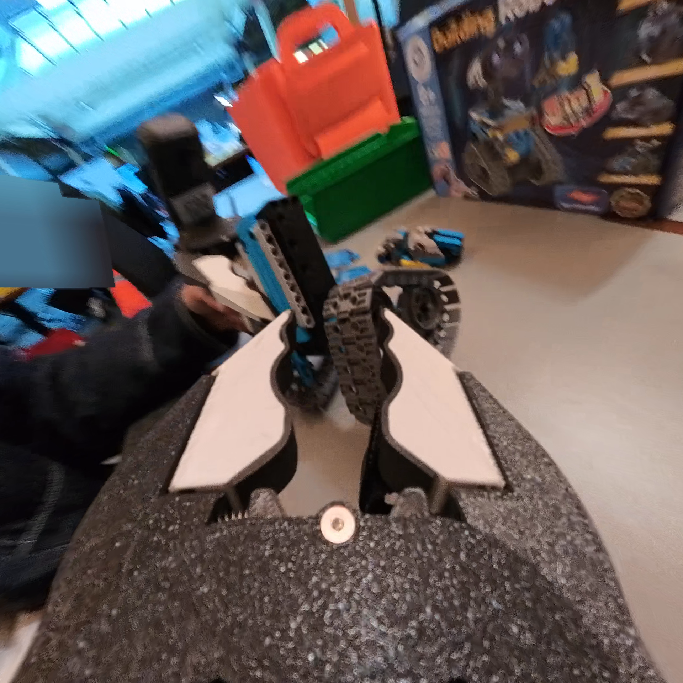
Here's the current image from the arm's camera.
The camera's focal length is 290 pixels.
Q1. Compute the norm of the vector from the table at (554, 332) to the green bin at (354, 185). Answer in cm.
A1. about 39.6 centimeters

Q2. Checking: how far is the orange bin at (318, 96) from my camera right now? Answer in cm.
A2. about 58.5 centimeters

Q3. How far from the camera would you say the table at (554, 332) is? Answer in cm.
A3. about 24.4 centimeters

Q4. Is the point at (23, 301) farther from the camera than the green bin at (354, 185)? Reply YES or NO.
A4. YES

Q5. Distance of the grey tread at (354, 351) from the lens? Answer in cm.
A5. about 15.8 centimeters

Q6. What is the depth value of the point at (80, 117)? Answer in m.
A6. about 4.587 meters

